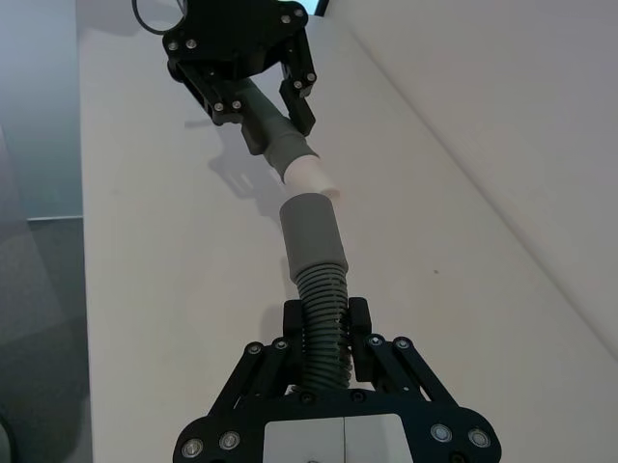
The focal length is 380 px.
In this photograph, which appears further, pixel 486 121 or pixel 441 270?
pixel 486 121

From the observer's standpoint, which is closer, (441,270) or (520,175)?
(441,270)

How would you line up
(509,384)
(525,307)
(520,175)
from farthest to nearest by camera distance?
(520,175)
(525,307)
(509,384)

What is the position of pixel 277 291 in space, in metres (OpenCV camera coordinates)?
(-0.027, 0.049, 0.309)

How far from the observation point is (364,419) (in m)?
0.101

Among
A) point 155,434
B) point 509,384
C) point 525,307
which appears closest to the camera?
point 155,434

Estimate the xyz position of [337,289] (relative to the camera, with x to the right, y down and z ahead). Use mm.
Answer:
(11, 24, 159)

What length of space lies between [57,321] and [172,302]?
3.425 feet

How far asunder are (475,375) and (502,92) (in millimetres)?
379

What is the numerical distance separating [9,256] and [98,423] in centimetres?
123.2

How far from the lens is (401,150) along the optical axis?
0.510 m

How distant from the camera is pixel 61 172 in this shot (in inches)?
44.30

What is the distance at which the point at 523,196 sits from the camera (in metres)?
0.504

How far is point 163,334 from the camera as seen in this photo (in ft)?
0.839

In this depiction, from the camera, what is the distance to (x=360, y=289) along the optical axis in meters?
0.338

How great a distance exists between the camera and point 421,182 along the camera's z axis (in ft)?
1.567

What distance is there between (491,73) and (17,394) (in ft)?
4.138

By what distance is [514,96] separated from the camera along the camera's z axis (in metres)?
0.490

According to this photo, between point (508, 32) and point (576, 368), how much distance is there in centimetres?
40.6

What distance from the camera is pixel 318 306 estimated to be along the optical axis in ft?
0.511

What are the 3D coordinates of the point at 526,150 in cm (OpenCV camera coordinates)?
(28.1, -10.5, 49.0)

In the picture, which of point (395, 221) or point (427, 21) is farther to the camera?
point (427, 21)

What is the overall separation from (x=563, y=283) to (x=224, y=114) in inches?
17.38
